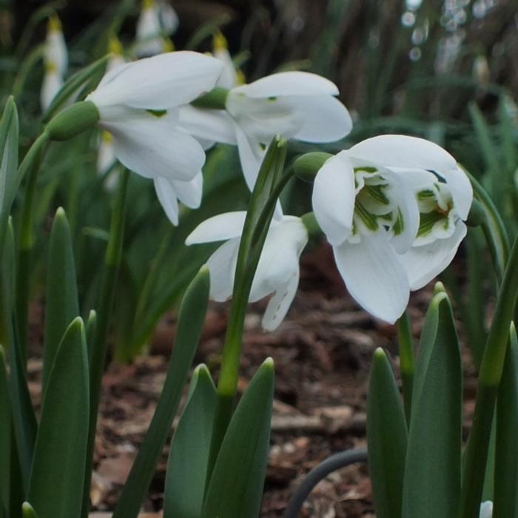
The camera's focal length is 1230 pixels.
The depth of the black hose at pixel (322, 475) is 29 cm.
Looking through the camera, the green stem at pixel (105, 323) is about 28 cm away.
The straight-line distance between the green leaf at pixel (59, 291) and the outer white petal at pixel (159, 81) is 5 cm.
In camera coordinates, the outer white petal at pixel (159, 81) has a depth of 26 cm.
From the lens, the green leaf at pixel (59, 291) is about 28 cm away.
